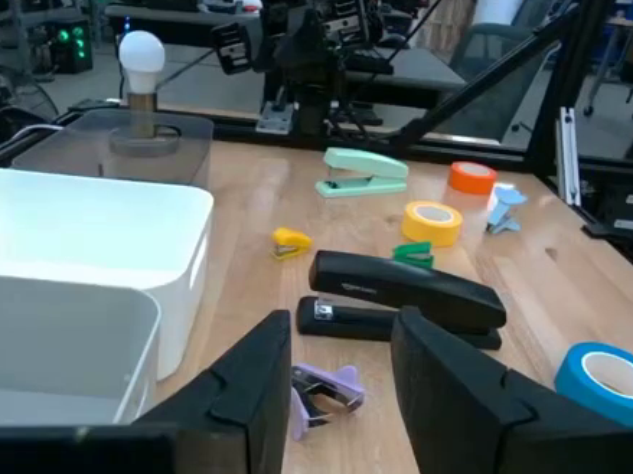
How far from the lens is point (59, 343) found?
0.25m

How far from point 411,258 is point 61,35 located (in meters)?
4.76

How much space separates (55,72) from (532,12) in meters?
4.11

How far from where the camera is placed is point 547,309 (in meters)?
0.41

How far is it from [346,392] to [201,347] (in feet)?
0.35

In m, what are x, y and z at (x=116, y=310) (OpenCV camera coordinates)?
(-0.106, 0.039, 0.241)

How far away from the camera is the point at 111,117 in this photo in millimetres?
507

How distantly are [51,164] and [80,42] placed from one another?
4.65 m

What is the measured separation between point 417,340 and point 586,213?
0.62m

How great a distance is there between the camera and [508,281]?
44.6cm

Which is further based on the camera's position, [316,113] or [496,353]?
[316,113]

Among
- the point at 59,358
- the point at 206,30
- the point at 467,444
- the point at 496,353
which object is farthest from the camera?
the point at 206,30

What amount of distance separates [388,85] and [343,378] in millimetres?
818

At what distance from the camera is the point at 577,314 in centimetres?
41.1

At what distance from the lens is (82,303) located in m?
0.24

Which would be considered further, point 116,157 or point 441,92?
point 441,92

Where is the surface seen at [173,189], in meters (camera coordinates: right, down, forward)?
(-0.109, -0.036, 0.353)

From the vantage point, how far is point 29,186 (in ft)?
1.16

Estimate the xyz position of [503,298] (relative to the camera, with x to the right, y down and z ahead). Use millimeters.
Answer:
(165, 55, 418)

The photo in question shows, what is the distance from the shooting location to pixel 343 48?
526 mm

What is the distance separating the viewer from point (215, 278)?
0.39 metres

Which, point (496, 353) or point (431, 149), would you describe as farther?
point (431, 149)

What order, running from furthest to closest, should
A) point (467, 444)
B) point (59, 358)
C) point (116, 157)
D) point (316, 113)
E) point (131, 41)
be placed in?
point (316, 113) > point (131, 41) > point (116, 157) > point (59, 358) > point (467, 444)
